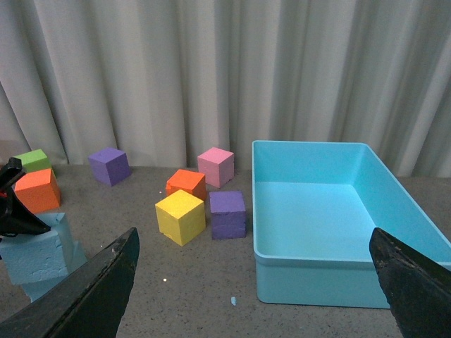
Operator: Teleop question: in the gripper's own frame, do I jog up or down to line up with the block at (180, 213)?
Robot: down
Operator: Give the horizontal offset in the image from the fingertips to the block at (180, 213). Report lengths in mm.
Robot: left 82
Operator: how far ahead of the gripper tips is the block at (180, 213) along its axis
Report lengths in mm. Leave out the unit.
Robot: 285
